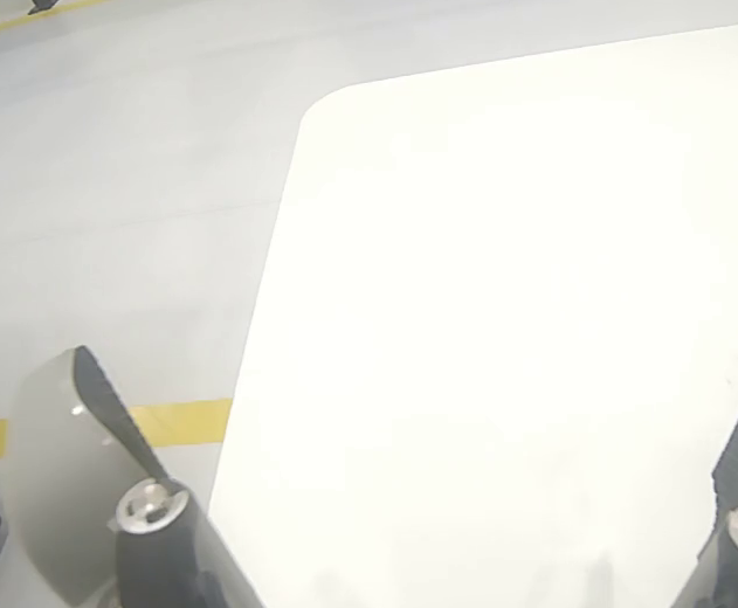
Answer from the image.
In three-dimensional space, how far apart are pixel (430, 356) and pixel (452, 197)? (Unit: cm) Answer: 14.4
How far away does pixel (242, 111) sit from the point where this was shot? (Unit: cm) Answer: 203.2
Depth reading at pixel (415, 35)? (Unit: cm) Answer: 208.2
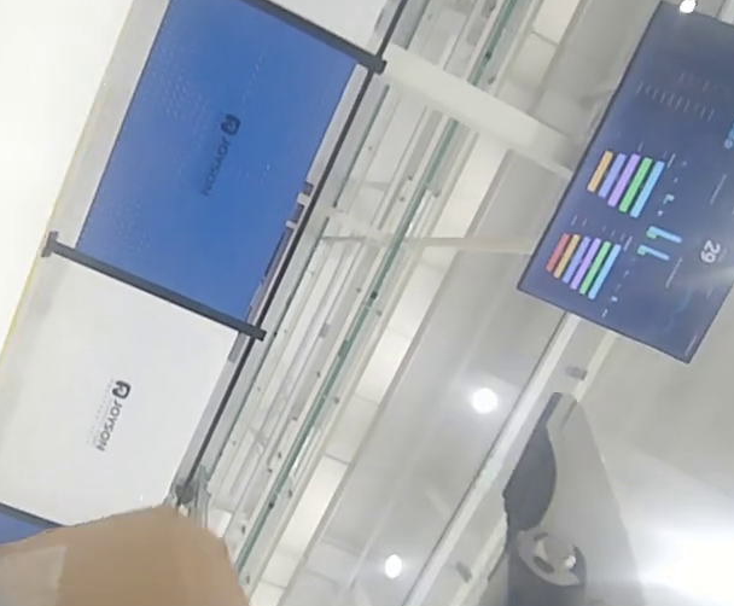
In three-dimensional space, how far apart are pixel (209, 380) and pixel (708, 236)? (Unit: cm) Answer: 304.0
How far away does pixel (385, 286) sit from the point where this was shot? (Unit: cm) Answer: 461.0
Depth reading at pixel (209, 380)? (Unit: cm) Answer: 307.6
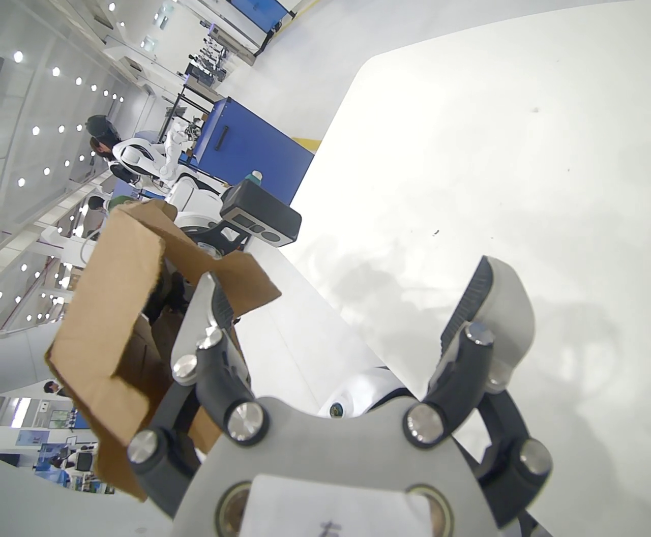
In three-dimensional space, how far apart are pixel (360, 350) and pixel (556, 367)? (Unit: cm) Answer: 100.3
How far away does pixel (296, 256) sit from the point where this was shot? (Unit: cm) Answer: 61.0
Depth reading at pixel (410, 301)? (Unit: cm) Answer: 36.6
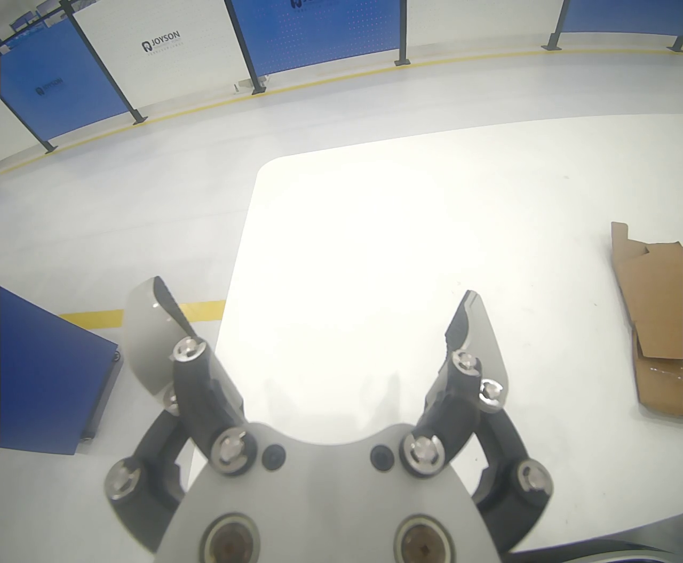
In three-dimensional space, how far apart are pixel (422, 52) and pixel (214, 193)? (Unit: cm) Answer: 251.7
How far away does pixel (122, 109) sit from the point where this was shot? (Unit: cm) Answer: 274.8
Depth reading at pixel (422, 52)? (Unit: cm) Answer: 244.2
